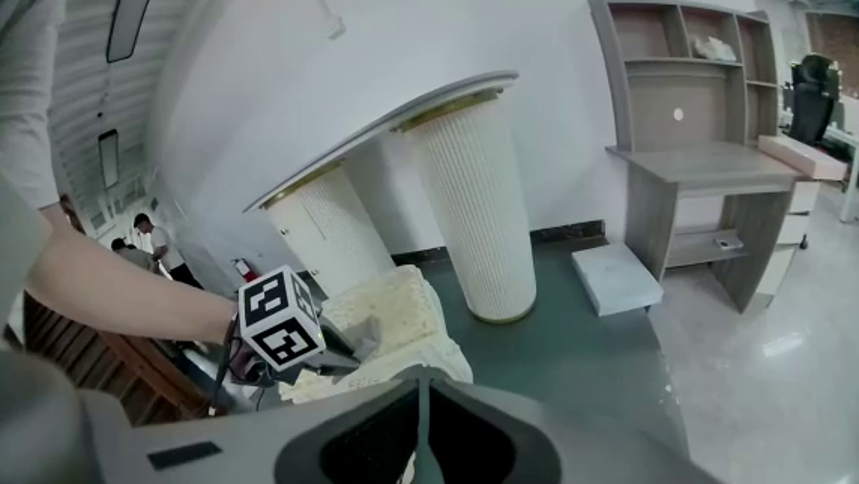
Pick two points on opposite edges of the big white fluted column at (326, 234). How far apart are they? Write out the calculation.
Physical size ≈ 36.0 cm
Edge pixels: (294, 252), (365, 213)
Apparent size = √((365 - 294)² + (252 - 213)²) = 81 px
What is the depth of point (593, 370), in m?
0.530
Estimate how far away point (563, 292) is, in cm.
80.7
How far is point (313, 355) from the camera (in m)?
0.251
